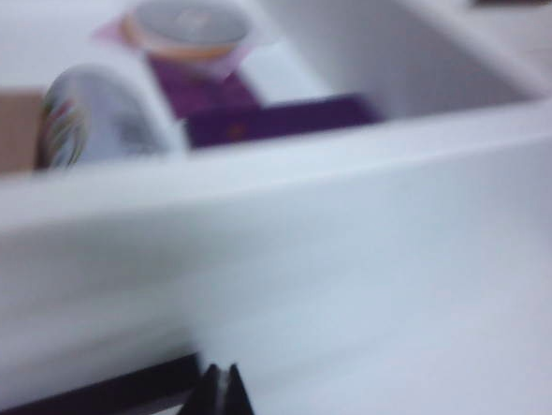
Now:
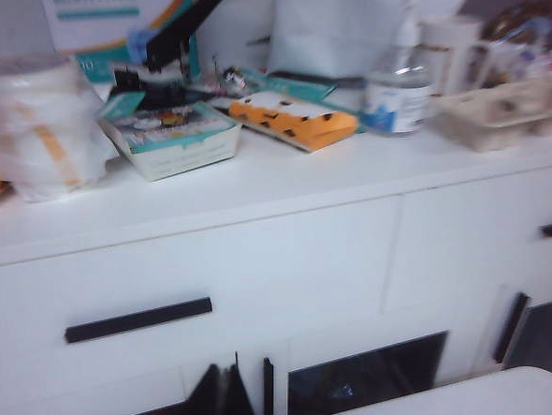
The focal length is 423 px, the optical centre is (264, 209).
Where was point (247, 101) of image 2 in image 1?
out of view
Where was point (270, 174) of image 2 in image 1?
out of view
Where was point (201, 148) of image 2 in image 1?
out of view
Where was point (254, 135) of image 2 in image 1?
out of view
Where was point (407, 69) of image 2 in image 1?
out of view
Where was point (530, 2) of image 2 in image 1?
out of view
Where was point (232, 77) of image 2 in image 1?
out of view
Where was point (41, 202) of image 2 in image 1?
out of view
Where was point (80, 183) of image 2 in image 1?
out of view
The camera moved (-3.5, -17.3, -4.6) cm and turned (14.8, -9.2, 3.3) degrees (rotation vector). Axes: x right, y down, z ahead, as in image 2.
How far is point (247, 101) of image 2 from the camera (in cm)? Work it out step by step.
Same point in image 1: out of view, so can't triangulate
Depth by eye ~ 56.8 cm
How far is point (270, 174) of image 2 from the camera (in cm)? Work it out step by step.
Same point in image 1: out of view, so can't triangulate
Depth by eye ~ 48.0 cm
